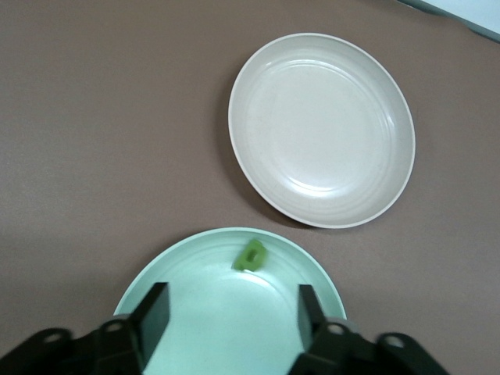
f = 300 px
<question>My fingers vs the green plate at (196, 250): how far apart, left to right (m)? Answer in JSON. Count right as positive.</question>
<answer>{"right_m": -0.036}</answer>
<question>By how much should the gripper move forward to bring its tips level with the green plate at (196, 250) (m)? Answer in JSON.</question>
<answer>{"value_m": 0.087}</answer>
